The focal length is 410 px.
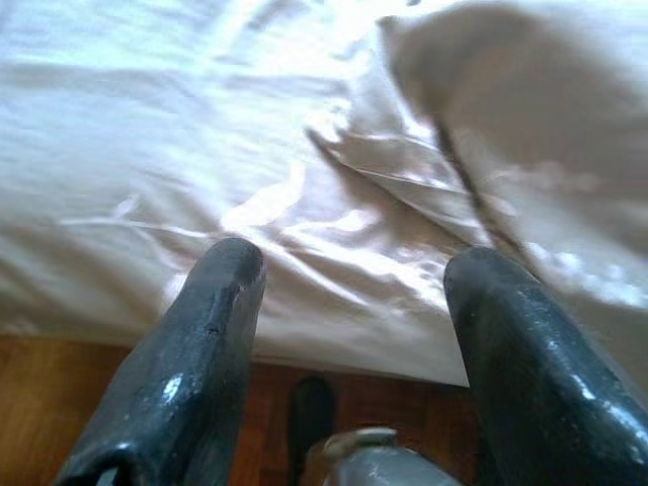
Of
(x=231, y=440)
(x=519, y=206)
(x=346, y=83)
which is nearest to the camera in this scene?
(x=231, y=440)

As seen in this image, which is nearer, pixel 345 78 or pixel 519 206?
pixel 519 206

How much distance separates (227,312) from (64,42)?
0.902 feet

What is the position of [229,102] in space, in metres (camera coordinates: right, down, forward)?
(-0.060, -0.089, 0.260)

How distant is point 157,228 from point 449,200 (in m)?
0.172

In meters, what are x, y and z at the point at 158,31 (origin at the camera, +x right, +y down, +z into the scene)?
(-0.107, -0.136, 0.262)

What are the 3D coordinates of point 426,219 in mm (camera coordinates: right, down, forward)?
(62, -14, 247)

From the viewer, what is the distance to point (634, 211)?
7.78 inches

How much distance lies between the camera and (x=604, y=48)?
0.585ft

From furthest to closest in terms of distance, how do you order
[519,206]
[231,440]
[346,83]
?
[346,83] → [519,206] → [231,440]

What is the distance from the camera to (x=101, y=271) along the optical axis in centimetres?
24.0

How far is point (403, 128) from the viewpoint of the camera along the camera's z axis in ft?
0.757

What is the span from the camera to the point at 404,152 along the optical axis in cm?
23.0

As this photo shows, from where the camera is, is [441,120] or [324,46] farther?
[324,46]

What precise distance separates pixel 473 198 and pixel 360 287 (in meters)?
0.084

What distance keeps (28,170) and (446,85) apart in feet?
0.807

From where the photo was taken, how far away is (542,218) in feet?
0.724

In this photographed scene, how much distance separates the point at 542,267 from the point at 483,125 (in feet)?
0.280

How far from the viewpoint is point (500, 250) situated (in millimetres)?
237

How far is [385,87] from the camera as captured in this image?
238mm

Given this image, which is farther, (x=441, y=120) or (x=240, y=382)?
(x=441, y=120)

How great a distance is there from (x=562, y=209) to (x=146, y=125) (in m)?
0.245

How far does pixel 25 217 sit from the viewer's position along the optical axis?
236mm
